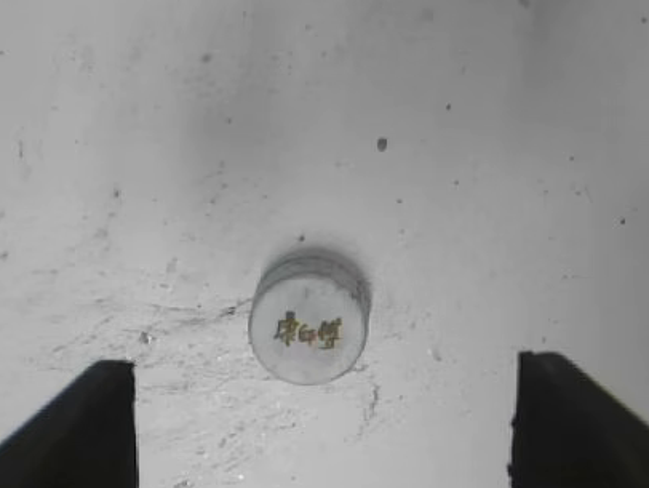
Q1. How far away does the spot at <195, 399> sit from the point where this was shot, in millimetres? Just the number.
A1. 204

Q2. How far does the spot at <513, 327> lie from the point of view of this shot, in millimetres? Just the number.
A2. 195

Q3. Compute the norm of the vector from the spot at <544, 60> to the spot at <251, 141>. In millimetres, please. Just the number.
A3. 69

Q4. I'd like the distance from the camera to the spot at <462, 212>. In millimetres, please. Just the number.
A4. 188

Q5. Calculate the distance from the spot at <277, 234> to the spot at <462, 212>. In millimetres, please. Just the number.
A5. 45

